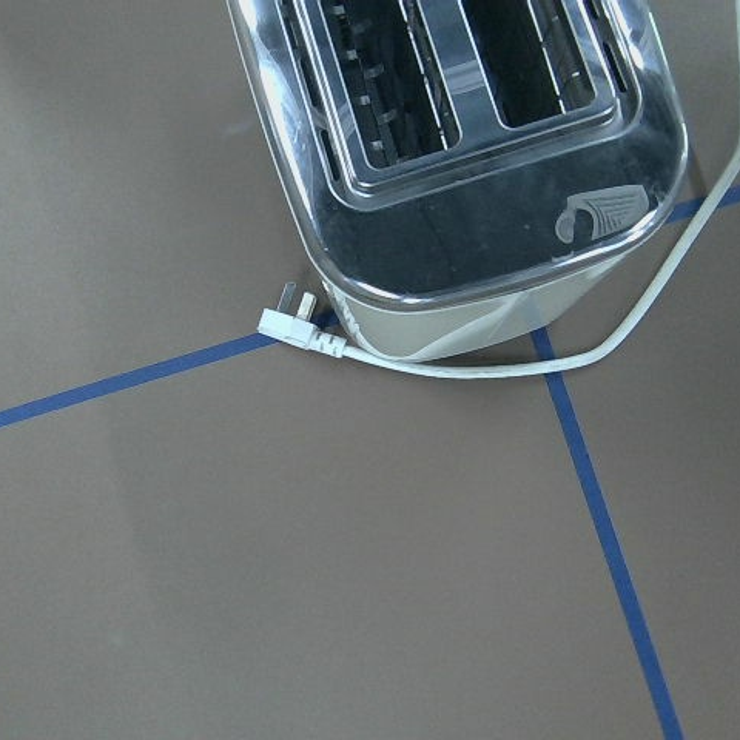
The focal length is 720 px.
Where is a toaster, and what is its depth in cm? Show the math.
Position in the image: (478, 153)
Edges: (286, 194), (673, 83)
Size in the image = √((673 − 286)² + (194 − 83)²) = 403 px
True size ≈ 15.0 cm
Distance = focal length × true size ÷ size in the image = 720 × 15.0 ÷ 403 = 26.8 cm
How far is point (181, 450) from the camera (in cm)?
45.0
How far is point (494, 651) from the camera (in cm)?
41.8
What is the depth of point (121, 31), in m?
0.488
